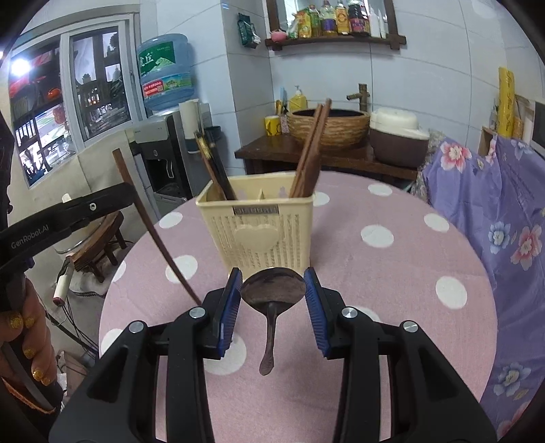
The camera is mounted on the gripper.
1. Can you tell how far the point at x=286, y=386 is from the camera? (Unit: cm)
18.9
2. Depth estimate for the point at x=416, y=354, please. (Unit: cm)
4.5
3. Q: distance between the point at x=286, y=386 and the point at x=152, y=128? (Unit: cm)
101.4
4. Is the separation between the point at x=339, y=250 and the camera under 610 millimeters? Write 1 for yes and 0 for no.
1
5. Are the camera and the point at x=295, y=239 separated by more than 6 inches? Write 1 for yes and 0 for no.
1
